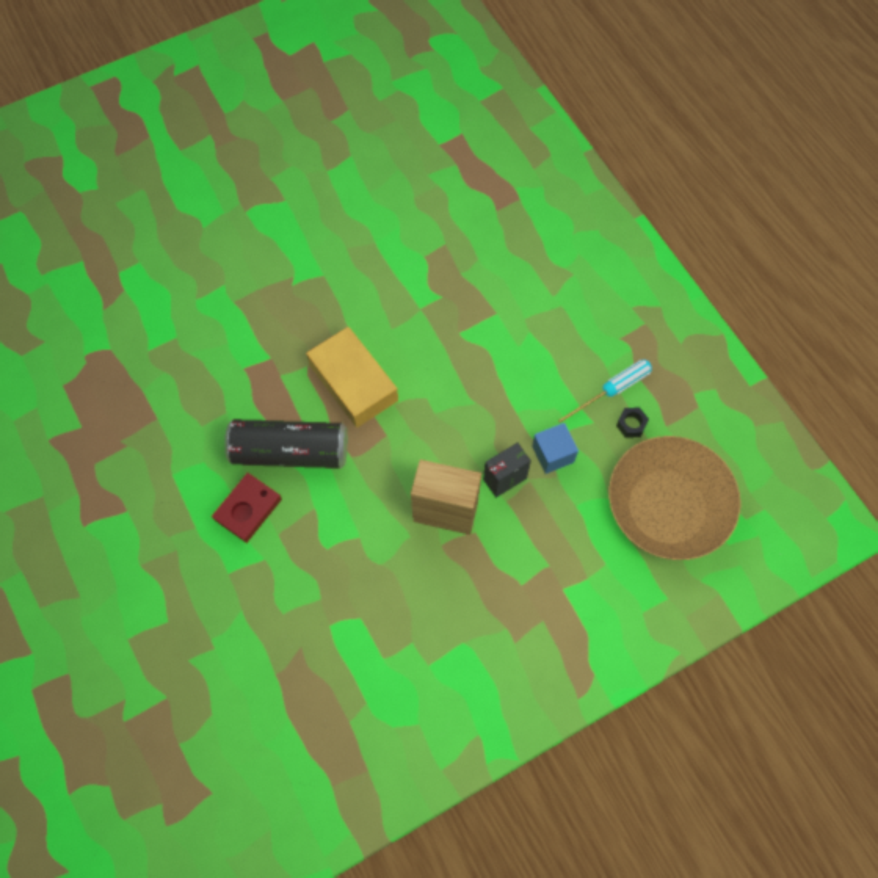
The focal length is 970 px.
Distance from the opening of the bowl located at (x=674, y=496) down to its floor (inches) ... 1.4
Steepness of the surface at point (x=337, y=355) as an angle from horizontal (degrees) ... 0
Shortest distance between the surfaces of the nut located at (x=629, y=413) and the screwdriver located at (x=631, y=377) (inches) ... 0.8
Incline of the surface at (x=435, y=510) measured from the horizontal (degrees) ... 90
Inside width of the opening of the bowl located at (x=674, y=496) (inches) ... 5.6
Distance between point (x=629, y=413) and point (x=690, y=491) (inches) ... 4.5
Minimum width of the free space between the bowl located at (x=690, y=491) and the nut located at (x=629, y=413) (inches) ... 1.0
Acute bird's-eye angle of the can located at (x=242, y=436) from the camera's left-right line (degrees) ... 2
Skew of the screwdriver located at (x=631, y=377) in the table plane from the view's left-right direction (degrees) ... 34
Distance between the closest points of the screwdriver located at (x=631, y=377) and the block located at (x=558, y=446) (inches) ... 0.5
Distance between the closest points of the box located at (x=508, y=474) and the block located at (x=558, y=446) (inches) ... 0.9
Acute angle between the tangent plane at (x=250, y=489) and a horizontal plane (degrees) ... 0
